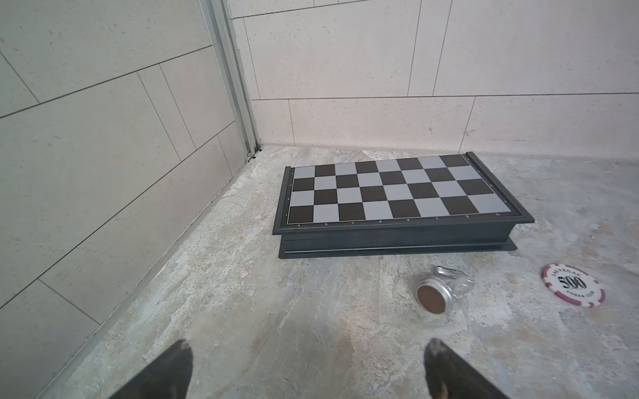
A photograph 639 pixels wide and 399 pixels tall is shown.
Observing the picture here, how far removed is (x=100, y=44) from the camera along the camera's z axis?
10.26 inches

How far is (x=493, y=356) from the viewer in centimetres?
18.4

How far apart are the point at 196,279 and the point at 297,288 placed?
0.374 feet

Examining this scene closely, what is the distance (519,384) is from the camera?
0.170 metres

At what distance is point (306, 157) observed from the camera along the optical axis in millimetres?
429

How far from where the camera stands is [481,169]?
0.300 m

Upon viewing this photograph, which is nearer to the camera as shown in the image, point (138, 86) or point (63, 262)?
point (63, 262)

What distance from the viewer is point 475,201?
0.260m

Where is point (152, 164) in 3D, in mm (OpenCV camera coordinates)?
(-233, -45, 324)

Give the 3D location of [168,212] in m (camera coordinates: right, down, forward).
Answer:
(-0.229, 0.019, 0.350)

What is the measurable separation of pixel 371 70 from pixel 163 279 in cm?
40.7

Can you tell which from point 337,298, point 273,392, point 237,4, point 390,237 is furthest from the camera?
point 237,4

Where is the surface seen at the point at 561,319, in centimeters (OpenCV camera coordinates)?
(19.8, 9.2, 20.3)

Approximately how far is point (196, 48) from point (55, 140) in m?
0.238

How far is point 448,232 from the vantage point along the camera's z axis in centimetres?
25.0

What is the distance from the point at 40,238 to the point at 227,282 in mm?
183

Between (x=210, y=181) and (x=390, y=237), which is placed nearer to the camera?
(x=390, y=237)

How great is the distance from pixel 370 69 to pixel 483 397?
42.2 cm

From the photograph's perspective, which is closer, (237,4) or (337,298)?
(337,298)

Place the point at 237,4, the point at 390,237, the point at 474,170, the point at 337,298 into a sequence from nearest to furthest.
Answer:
1. the point at 337,298
2. the point at 390,237
3. the point at 474,170
4. the point at 237,4

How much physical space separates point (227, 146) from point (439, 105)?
0.383 metres

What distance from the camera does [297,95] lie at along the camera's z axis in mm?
458

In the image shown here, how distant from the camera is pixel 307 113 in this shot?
0.472 metres
